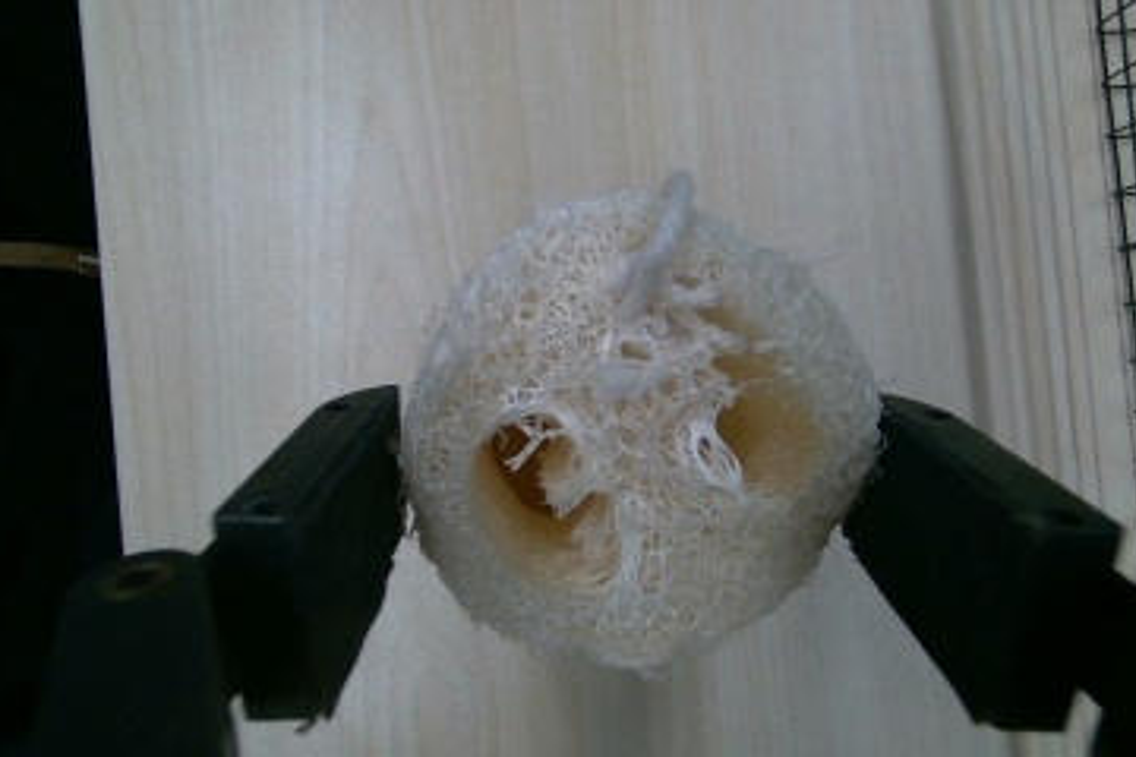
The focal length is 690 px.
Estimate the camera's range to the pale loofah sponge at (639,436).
2.9in
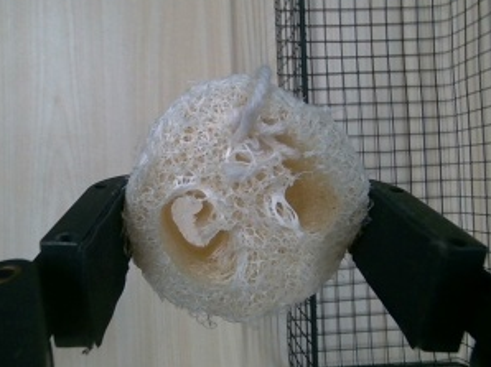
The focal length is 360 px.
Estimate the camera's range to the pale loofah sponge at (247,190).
2.8in
